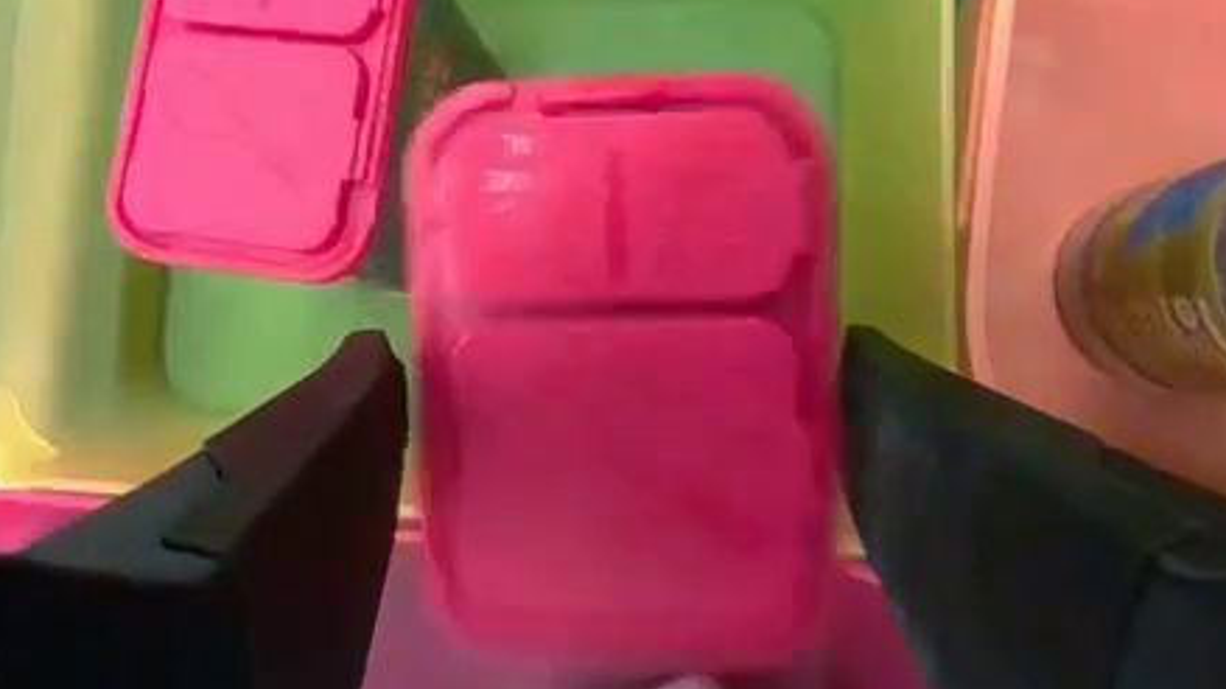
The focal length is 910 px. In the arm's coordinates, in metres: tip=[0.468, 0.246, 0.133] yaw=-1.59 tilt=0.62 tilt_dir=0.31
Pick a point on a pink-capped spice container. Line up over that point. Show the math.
Pink-capped spice container: pixel (625, 354)
Going straight down, the gripper lands at: (614, 378)
Offset right in the image: about 0.003 m
Offset up in the image: about 0.002 m
Image right, in the arm's axes = (cos(yaw), sin(yaw)) = (cos(-1.59), sin(-1.59)) = (-0.019, -1.000)
Image up, in the arm's axes = (-sin(yaw), cos(yaw)) = (1.000, -0.019)
Move = offset right * image right + offset up * image up = 0.003 * (-0.019, -1.000) + 0.002 * (1.000, -0.019) = (0.002, -0.003) m
Goal = tip + move = (0.468, 0.246) + (0.002, -0.003) = (0.470, 0.243) m
Length of the move = sqrt(0.002^2 + (-0.003)^2) = 0.004 m
Lined up before the move (within 0.02 m)? 0.004 < 0.02, so yes
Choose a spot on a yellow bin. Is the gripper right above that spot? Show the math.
Yellow bin: pixel (48, 189)
Going straight down, the gripper lands at: (614, 378)
Offset right in the image: about -0.128 m
Offset up in the image: about 0.046 m
Image right, in the arm's axes = (cos(yaw), sin(yaw)) = (cos(-1.59), sin(-1.59)) = (-0.019, -1.000)
Image up, in the arm's axes = (-sin(yaw), cos(yaw)) = (1.000, -0.019)
Move = offset right * image right + offset up * image up = -0.128 * (-0.019, -1.000) + 0.046 * (1.000, -0.019) = (0.048, 0.127) m
Goal = tip + move = (0.468, 0.246) + (0.048, 0.127) = (0.516, 0.373) m
Length of the move = sqrt(0.048^2 + 0.127^2) = 0.136 m
Lined up (within 0.02 m)? 0.136 >= 0.02, so no
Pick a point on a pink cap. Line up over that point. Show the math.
Pink cap: pixel (466, 382)
Going straight down, the gripper lands at: (614, 378)
Offset right in the image: about -0.014 m
Offset up in the image: about -0.001 m
Image right, in the arm's axes = (cos(yaw), sin(yaw)) = (cos(-1.59), sin(-1.59)) = (-0.019, -1.000)
Image up, in the arm's axes = (-sin(yaw), cos(yaw)) = (1.000, -0.019)
Move = offset right * image right + offset up * image up = -0.014 * (-0.019, -1.000) + (-0.001) * (1.000, -0.019) = (-0.001, 0.014) m
Goal = tip + move = (0.468, 0.246) + (-0.001, 0.014) = (0.467, 0.260) m
Length of the move = sqrt((-0.001)^2 + 0.014^2) = 0.014 m
Lined up before the move (within 0.02 m)? 0.014 < 0.02, so yes
